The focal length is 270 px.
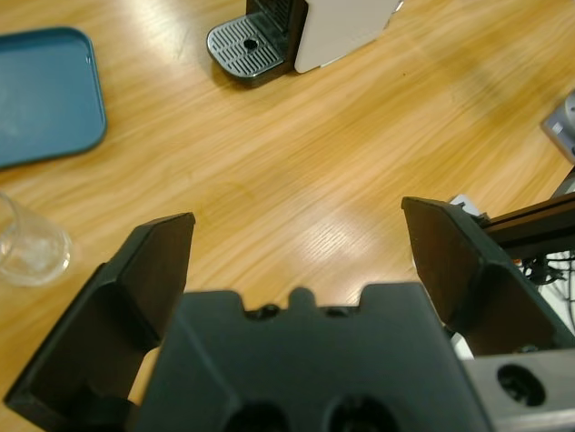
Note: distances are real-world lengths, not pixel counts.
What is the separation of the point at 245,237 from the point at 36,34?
344mm

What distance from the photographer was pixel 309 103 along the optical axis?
385 millimetres

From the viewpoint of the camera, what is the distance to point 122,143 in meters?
0.32

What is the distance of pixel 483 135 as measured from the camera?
437mm

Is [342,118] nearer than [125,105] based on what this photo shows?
No

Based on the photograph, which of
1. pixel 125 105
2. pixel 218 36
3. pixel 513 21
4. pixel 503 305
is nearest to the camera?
pixel 503 305

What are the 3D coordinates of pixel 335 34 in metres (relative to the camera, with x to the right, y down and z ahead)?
(0.063, -0.235, 0.363)

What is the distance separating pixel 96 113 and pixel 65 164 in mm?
68

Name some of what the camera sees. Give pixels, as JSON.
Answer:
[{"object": "glass", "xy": [29, 248]}]

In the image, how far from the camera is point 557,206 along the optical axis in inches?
9.59

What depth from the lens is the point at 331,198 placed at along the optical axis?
0.35 metres

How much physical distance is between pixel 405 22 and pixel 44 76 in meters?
0.54

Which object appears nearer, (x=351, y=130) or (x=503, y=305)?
(x=503, y=305)

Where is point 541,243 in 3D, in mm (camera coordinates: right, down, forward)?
(247, 26, 251)

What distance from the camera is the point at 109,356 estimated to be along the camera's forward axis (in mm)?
72

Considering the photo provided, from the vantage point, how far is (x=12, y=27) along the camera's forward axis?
0.33 meters

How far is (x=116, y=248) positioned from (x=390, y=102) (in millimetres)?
412

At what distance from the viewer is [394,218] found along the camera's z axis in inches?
14.13
